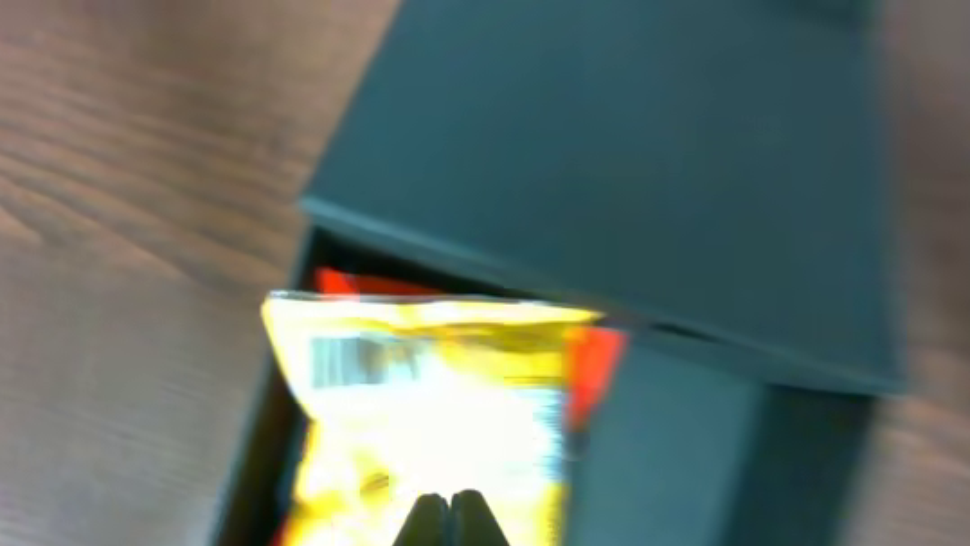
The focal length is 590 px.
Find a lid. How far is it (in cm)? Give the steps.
Location: (609, 152)
Opposite edges: (377, 56), (886, 225)
Size in pixels = √((886 − 377)² + (225 − 56)²) = 536 px
Real size ≈ 18.6 cm
Depth = focal length × real size / size in pixels = 590 × 18.6 / 536 = 20.5 cm
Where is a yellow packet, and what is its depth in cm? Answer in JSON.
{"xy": [429, 381], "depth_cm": 19.0}
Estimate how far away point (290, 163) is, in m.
0.264
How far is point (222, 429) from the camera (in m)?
0.261
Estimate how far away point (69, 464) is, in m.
0.262
